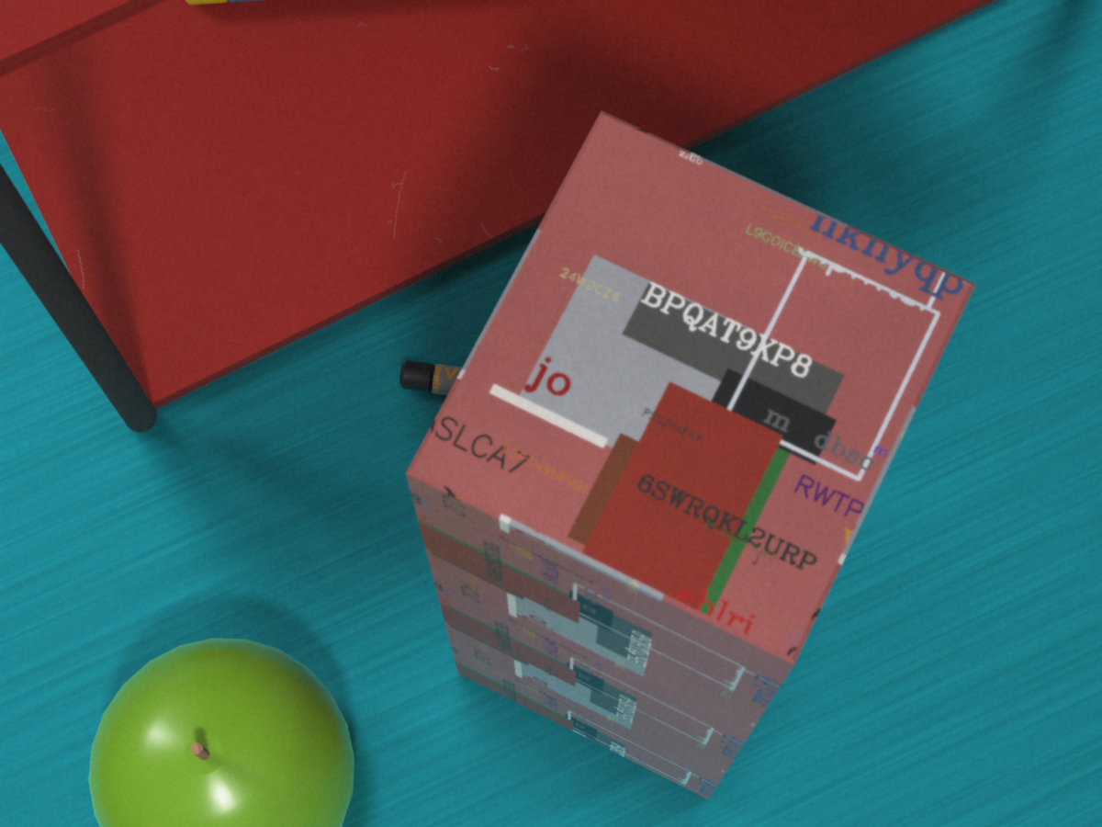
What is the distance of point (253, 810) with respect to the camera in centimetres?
47.6

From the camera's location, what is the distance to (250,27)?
22.81 inches

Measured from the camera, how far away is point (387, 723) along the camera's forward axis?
53.3 cm

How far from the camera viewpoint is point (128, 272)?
560 millimetres

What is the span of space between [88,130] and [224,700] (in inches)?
6.78

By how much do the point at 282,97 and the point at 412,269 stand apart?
0.196 feet

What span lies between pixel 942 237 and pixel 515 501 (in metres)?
0.255

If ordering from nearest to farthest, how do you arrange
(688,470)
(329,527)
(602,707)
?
(688,470) < (602,707) < (329,527)

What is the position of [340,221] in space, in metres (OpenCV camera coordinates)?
(-0.055, -0.050, 0.564)

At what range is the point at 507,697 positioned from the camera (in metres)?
0.534

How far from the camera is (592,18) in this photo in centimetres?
58.0

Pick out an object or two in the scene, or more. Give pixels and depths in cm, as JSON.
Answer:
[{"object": "box", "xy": [669, 447], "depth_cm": 34.7}]

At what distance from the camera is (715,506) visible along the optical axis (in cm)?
34.5

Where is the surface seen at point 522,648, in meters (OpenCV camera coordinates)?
(-0.006, 0.049, 0.452)

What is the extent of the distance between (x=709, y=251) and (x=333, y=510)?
0.214m

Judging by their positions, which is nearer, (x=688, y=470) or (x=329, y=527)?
(x=688, y=470)

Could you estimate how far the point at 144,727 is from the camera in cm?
48.0

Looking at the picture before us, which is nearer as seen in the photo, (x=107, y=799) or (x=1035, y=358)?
(x=107, y=799)
